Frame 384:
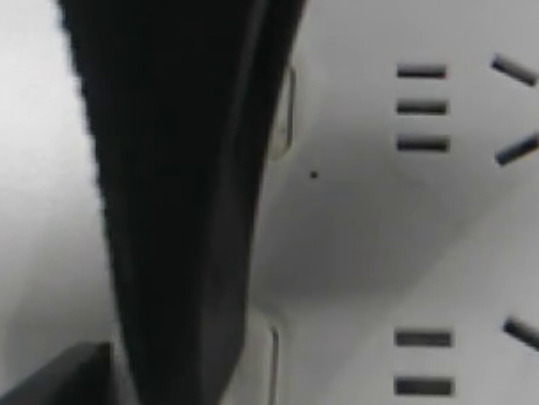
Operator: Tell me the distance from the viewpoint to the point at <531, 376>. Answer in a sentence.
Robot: Looking through the camera, the point at <531, 376> is about 10.9 cm away.
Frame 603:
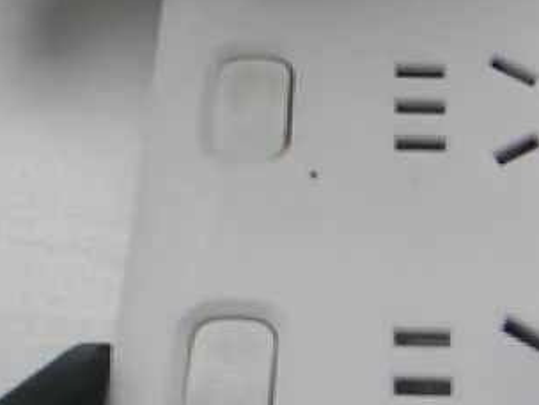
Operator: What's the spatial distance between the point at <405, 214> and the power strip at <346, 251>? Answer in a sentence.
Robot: The straight-line distance between the point at <405, 214> and the power strip at <346, 251> is 1.0 cm.
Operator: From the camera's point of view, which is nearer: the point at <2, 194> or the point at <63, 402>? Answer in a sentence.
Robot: Between the point at <2, 194> and the point at <63, 402>, the one closer to the camera is the point at <63, 402>.
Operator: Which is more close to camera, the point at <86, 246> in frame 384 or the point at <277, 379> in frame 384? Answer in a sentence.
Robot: Out of the point at <86, 246> in frame 384 and the point at <277, 379> in frame 384, closest to the camera is the point at <277, 379> in frame 384.
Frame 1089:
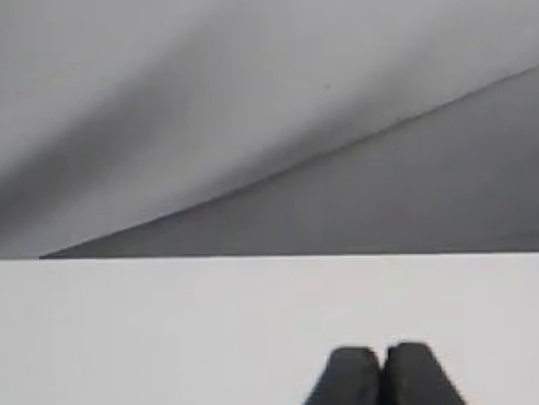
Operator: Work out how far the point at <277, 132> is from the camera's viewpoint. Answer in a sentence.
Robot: From the lens, the point at <277, 132> is about 89.8 cm away.
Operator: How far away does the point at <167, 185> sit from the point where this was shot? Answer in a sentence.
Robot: From where the picture was taken, the point at <167, 185> is about 90.1 cm away.
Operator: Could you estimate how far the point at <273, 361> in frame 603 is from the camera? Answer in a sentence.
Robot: The camera's distance to the point at <273, 361> in frame 603 comes out to 11.4 cm.
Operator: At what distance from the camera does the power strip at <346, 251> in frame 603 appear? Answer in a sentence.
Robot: In camera coordinates, the power strip at <346, 251> in frame 603 has a depth of 11.9 cm.
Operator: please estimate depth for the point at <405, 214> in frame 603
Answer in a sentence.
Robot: The range from the camera to the point at <405, 214> in frame 603 is 12.0 cm.
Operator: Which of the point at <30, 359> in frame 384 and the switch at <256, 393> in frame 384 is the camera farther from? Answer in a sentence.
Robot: Between the point at <30, 359> in frame 384 and the switch at <256, 393> in frame 384, the one lying at greater depth is the point at <30, 359> in frame 384.
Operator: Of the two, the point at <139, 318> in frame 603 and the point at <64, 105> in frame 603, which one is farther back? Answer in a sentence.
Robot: Of the pair the point at <139, 318> in frame 603 and the point at <64, 105> in frame 603, the one farther out is the point at <64, 105> in frame 603.
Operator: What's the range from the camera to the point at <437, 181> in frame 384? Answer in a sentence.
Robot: The depth of the point at <437, 181> in frame 384 is 12.2 cm.
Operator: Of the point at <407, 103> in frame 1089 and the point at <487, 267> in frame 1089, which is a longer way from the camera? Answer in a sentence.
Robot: Seen from the camera, of the point at <407, 103> in frame 1089 and the point at <487, 267> in frame 1089 the further one is the point at <407, 103> in frame 1089.
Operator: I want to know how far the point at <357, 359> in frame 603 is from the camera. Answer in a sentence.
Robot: The point at <357, 359> in frame 603 is at a depth of 11.2 cm.
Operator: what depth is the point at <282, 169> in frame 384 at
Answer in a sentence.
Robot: The range from the camera to the point at <282, 169> in frame 384 is 12.5 cm.
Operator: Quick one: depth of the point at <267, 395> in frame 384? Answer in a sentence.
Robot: The camera's distance to the point at <267, 395> in frame 384 comes out to 11.1 cm.
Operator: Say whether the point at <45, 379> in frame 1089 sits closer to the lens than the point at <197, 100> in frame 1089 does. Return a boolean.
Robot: True
